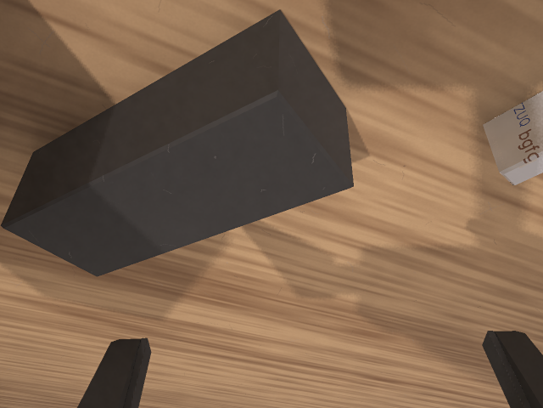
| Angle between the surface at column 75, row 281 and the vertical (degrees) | 90° |
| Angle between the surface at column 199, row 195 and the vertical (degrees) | 90° |
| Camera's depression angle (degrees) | 37° |
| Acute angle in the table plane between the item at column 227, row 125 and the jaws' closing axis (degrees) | 32° |
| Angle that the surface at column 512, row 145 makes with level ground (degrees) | 90° |
